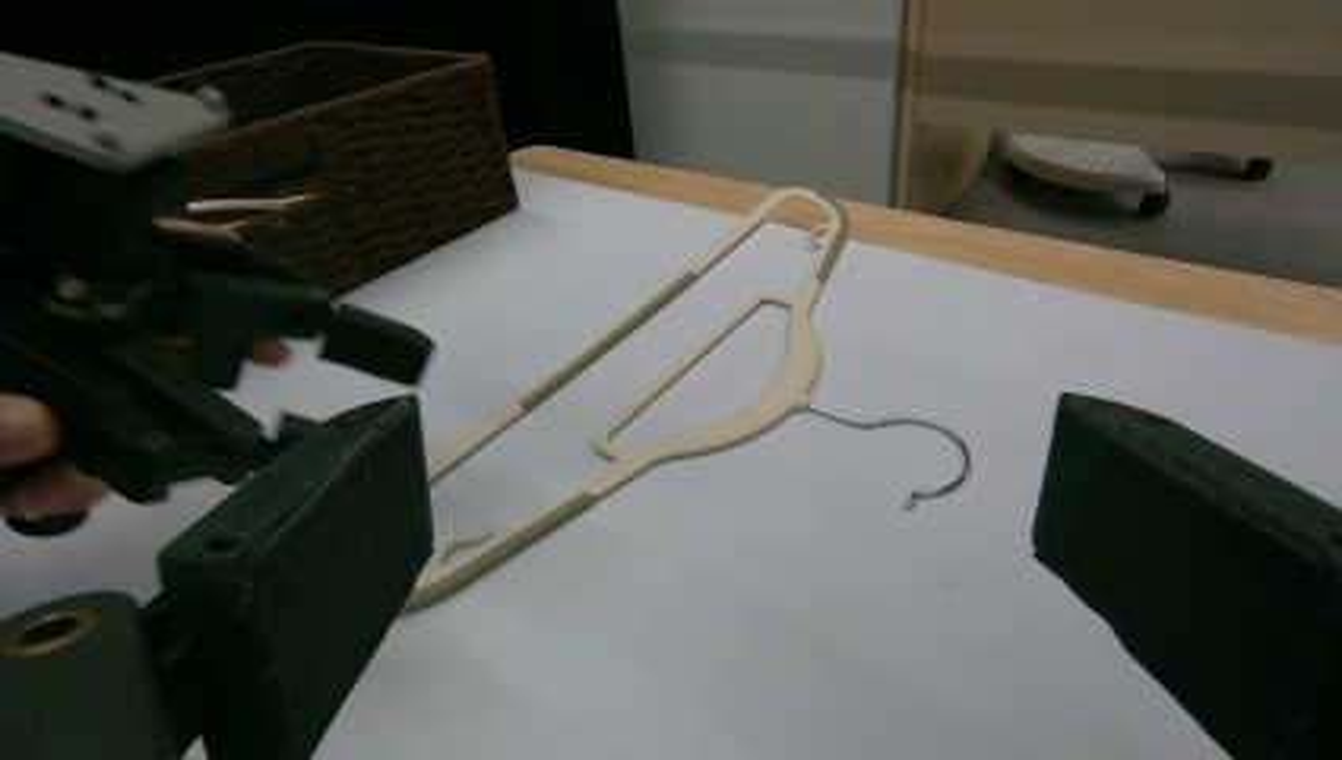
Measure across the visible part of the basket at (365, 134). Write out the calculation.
Real span ~ 22.0 cm
Edge pixels: (183, 200), (501, 127)
Span in the image = sqrt((501 - 183)**2 + (200 - 127)**2) = 326 px
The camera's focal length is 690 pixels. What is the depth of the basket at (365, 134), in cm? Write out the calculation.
Depth = focal length * real span / span in the image = 690 * 22.0 / 326 = 46.6 cm
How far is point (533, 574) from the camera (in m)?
0.27
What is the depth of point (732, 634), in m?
0.24
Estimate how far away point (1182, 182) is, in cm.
174.3
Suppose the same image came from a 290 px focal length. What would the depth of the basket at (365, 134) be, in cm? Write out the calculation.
Depth = focal length * real span / span in the image = 290 * 22.0 / 326 = 19.6 cm
